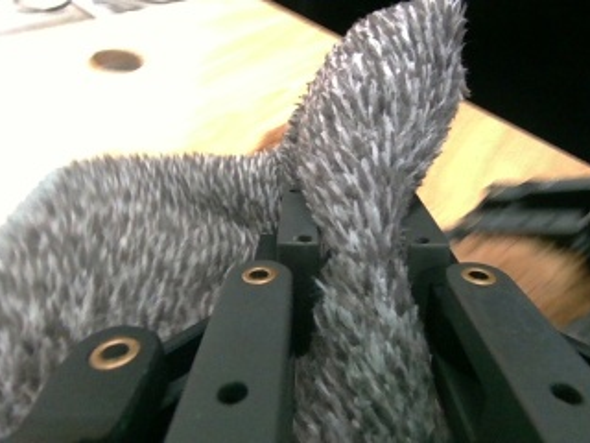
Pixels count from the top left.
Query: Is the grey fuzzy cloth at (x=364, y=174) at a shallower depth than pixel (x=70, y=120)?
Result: Yep.
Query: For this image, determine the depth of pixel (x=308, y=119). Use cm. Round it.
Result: 10 cm.
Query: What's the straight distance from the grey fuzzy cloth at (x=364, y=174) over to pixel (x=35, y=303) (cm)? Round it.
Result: 11 cm.
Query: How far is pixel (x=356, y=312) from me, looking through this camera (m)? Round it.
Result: 0.08 m.
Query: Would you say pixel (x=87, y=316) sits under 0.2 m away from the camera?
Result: Yep.
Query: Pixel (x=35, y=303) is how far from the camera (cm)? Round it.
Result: 12 cm.
